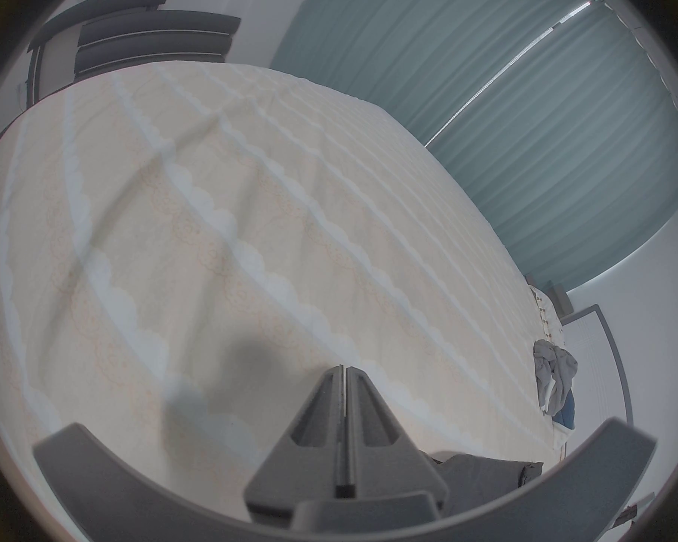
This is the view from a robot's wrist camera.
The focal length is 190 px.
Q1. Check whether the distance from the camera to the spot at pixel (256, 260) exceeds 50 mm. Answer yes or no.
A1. Yes.

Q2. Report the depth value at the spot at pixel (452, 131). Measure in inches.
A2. It's 40.1 in away.

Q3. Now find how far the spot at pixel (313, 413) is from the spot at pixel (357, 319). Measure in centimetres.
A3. About 8.3 cm, straight-line.

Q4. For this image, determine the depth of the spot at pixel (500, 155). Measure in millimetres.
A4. 931 mm, roughly.

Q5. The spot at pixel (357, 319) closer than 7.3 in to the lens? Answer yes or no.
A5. Yes.

